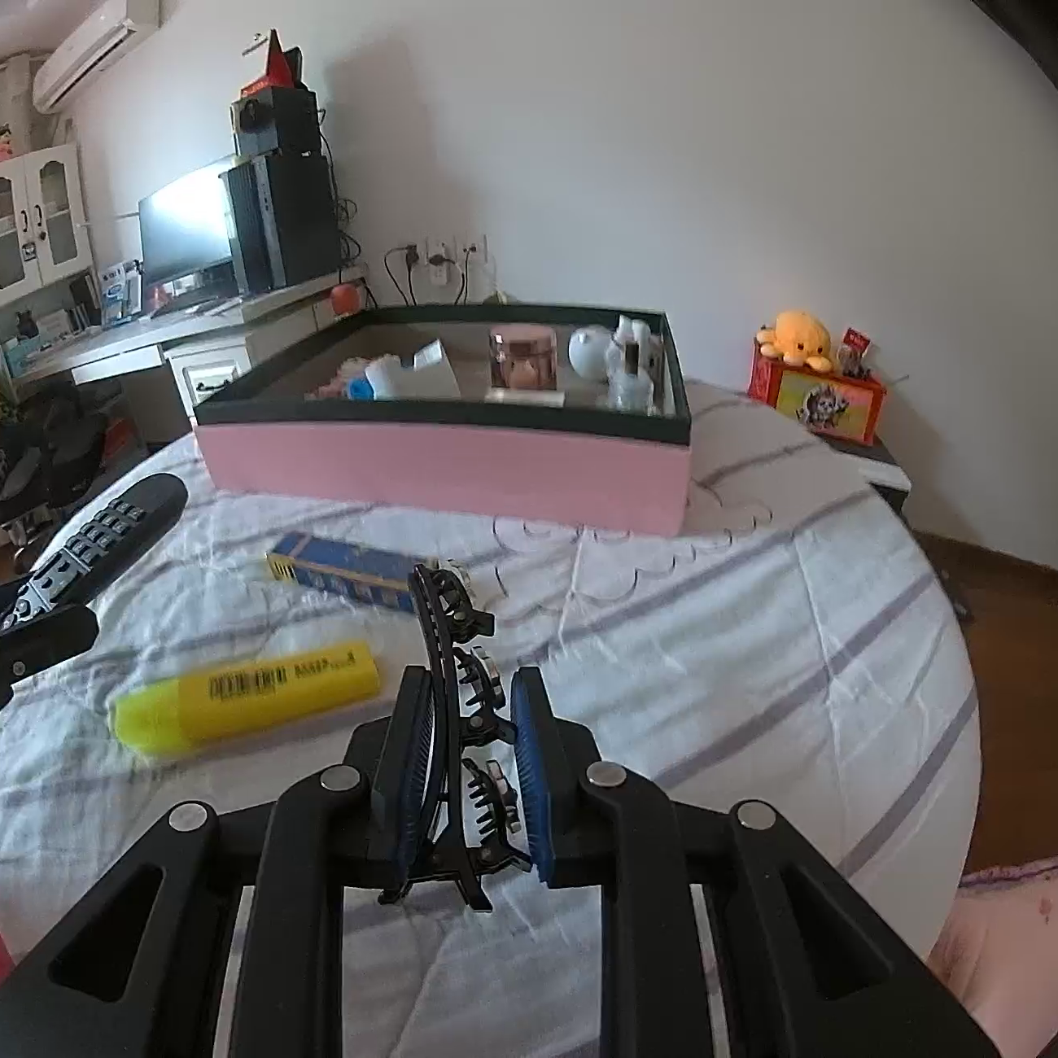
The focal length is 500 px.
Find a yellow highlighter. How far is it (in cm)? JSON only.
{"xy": [251, 700], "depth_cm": 15.3}
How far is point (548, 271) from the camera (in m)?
1.14
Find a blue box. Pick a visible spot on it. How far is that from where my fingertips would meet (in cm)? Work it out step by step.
Where the fingertips would meet: pixel (471, 696), depth ≈ 12.9 cm
Blue box: pixel (348, 570), depth ≈ 20.3 cm
Ahead = object depth − fingertip depth = 20.3 − 12.9 = 7.4 cm
Right of the fingertips ≈ -5.0 cm
Down from the fingertips ≈ -3.1 cm
Straight-line distance = √(ahead² + right² + down²) = √(7.4² + (-5.0)² + (-3.1)²) = 9.5 cm
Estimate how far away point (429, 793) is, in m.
0.10
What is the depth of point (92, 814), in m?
0.12
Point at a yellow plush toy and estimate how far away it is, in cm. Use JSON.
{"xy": [798, 338], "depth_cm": 85.9}
